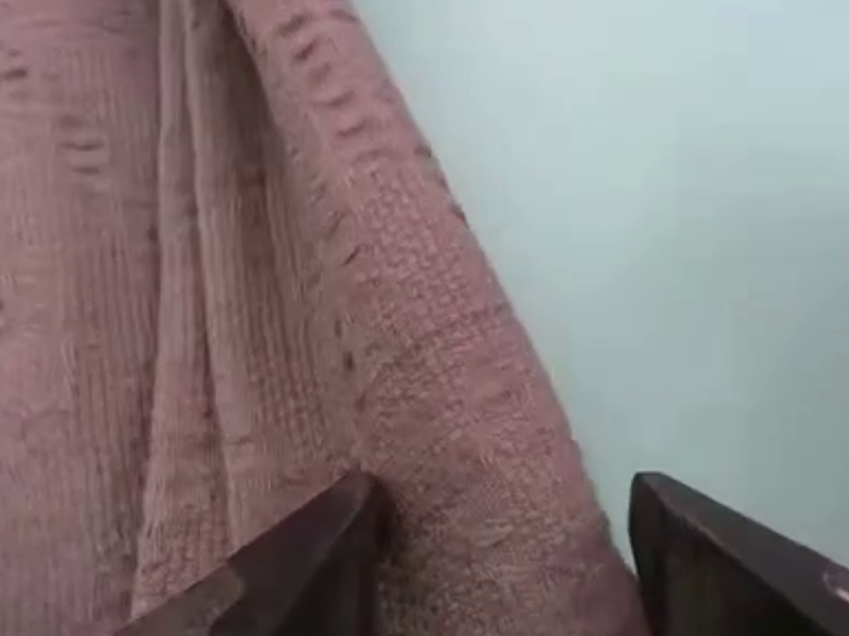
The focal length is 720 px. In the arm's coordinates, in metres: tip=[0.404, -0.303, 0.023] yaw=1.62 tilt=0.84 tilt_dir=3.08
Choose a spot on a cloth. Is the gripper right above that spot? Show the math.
Cloth: pixel (115, 300)
Spot straight below the gripper: (502, 509)
Gap right in the picture ≈ -0.068 m
Gap up in the picture ≈ 0.040 m
Picture right, in the arm's axes = (cos(yaw), sin(yaw)) = (cos(1.62), sin(1.62)) = (-0.049, 0.999)
Picture up, in the arm's axes = (-sin(yaw), cos(yaw)) = (-0.999, -0.049)
Move = gap right × picture right + gap up × picture up = -0.068 × (-0.049, 0.999) + 0.040 × (-0.999, -0.049) = (-0.037, -0.070) m
Target = tip + move = (0.404, -0.303) + (-0.037, -0.070) = (0.367, -0.373) m
Length of the move = √((-0.037)² + (-0.070)²) = 0.079 m
Lined up (within 0.02 m)? 0.079 ≥ 0.02, so no
